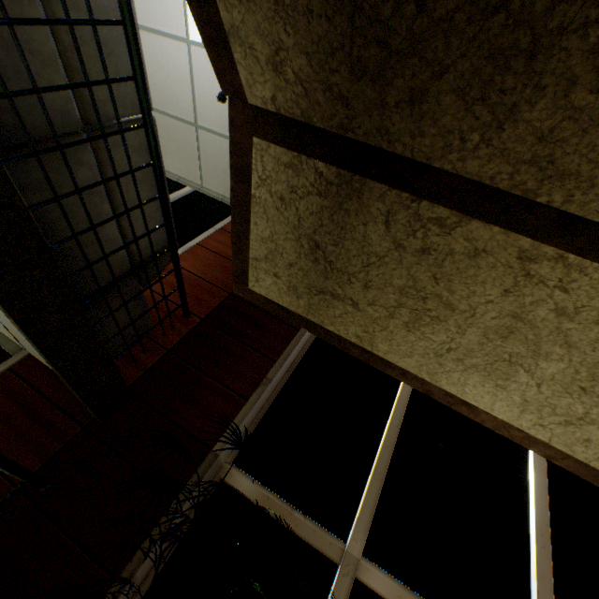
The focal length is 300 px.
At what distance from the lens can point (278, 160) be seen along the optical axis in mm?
2344

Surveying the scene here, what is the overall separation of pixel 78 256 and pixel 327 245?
6.04ft

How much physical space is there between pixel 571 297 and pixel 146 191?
304 cm

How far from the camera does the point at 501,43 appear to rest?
3.73 feet

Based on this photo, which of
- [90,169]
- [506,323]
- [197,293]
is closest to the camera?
[90,169]

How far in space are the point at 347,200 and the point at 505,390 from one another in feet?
6.97

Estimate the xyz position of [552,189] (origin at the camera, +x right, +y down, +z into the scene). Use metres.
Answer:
(1.31, -0.57, 1.55)

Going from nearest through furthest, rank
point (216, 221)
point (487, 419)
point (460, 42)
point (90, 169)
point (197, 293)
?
point (460, 42) → point (90, 169) → point (487, 419) → point (197, 293) → point (216, 221)

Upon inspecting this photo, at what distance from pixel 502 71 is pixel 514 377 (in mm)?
2232

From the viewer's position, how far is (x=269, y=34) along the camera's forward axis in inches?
62.2

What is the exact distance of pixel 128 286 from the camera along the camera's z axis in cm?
253

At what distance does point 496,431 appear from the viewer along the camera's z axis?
2.95m

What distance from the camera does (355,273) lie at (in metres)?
2.64

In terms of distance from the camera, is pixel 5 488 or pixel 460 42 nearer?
pixel 460 42

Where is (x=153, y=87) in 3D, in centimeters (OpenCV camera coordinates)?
(-224, -325, 459)

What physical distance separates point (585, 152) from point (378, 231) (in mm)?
1178

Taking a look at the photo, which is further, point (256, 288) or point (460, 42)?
point (256, 288)

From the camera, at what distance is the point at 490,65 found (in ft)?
3.99

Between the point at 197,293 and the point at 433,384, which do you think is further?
the point at 197,293

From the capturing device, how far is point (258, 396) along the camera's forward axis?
2.84m

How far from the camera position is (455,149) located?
1.63 m

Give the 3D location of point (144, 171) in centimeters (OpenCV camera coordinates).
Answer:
(-114, -94, 220)

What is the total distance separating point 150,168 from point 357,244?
1.68 meters
